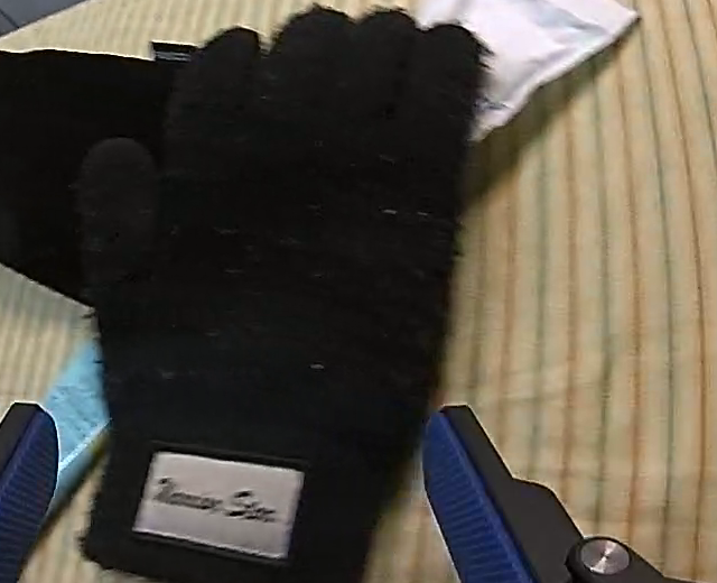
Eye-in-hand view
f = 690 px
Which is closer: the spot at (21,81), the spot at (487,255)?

The spot at (487,255).

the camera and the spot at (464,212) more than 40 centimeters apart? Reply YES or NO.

NO.

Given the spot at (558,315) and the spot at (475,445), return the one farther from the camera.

The spot at (558,315).

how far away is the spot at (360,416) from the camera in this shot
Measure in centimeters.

Approx. 17.2 centimeters.

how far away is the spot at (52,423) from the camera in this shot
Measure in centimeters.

Approx. 10.3 centimeters.

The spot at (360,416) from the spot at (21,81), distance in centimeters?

Approx. 21.2 centimeters.

